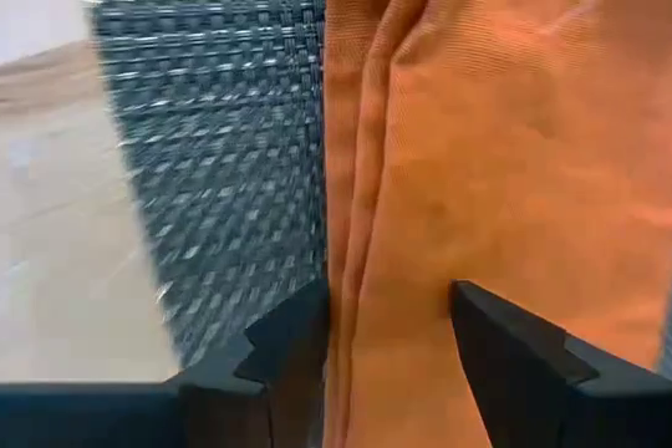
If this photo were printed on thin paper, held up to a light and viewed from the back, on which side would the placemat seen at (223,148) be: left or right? right
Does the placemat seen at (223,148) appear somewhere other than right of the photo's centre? yes
